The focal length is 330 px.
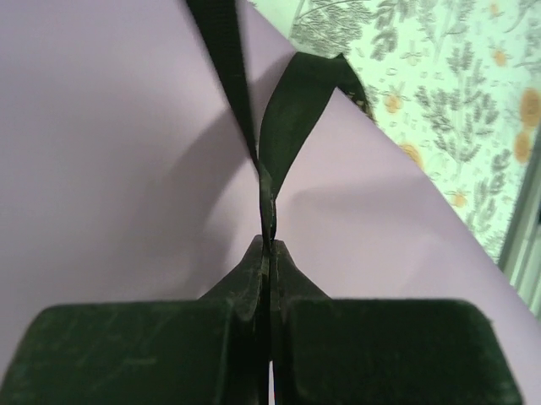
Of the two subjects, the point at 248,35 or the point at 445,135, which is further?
the point at 445,135

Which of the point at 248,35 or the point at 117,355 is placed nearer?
the point at 117,355

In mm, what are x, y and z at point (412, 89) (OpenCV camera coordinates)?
(113, -88, 256)

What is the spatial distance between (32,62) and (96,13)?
40 millimetres

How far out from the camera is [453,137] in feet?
0.915

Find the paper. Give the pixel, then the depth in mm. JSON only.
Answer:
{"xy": [110, 144], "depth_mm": 150}

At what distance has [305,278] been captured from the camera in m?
0.098

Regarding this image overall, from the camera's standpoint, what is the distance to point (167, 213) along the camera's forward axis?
6.27 inches

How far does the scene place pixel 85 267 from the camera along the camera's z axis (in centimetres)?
14.6

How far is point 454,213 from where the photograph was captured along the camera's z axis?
0.223 metres

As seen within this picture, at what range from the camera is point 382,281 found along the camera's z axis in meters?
0.196

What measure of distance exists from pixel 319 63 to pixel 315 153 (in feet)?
0.176

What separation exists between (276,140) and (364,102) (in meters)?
0.086

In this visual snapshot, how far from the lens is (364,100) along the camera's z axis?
224 mm

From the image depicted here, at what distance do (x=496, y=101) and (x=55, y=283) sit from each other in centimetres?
36.5

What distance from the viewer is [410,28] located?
0.827ft

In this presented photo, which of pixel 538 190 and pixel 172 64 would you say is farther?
pixel 538 190

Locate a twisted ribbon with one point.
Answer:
[270, 197]

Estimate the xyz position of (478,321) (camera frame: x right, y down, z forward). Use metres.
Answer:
(0.020, 0.011, 0.032)
